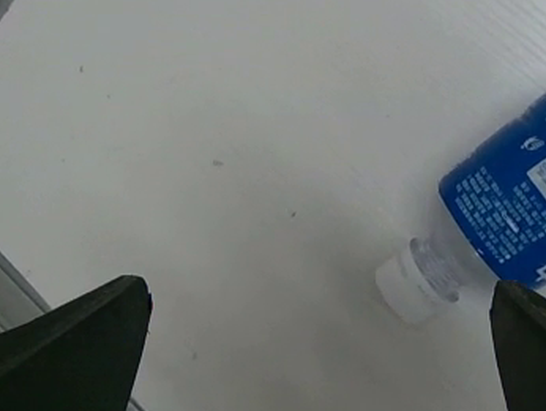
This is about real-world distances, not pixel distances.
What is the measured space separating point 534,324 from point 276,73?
0.753 feet

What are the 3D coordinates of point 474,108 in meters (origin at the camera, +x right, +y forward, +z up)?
(0.094, 0.282, 0.045)

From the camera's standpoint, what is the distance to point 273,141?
0.32 m

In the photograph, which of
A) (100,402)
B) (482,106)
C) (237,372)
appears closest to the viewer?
(100,402)

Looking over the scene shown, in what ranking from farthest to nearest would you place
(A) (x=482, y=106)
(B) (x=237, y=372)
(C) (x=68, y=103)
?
(C) (x=68, y=103), (B) (x=237, y=372), (A) (x=482, y=106)

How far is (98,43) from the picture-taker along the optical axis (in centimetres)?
35.5

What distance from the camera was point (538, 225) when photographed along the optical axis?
0.22m

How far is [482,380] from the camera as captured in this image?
287 mm

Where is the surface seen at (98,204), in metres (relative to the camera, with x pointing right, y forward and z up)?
(-0.097, 0.360, 0.000)

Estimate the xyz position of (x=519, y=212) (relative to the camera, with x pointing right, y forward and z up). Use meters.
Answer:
(0.091, 0.220, -0.003)

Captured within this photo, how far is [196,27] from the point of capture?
0.33m

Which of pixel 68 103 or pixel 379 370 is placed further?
pixel 68 103

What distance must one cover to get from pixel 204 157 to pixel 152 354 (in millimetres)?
115

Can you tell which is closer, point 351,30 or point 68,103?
point 351,30

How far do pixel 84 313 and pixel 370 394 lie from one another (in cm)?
21.8

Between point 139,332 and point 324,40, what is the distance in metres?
0.20

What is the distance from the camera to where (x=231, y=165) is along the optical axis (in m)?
0.33

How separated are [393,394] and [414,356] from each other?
2.3cm

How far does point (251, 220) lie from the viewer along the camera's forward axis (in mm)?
327

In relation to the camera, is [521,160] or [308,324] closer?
[521,160]

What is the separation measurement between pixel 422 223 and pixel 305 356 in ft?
0.30

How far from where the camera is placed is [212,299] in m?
0.34

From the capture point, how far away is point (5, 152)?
0.38 metres
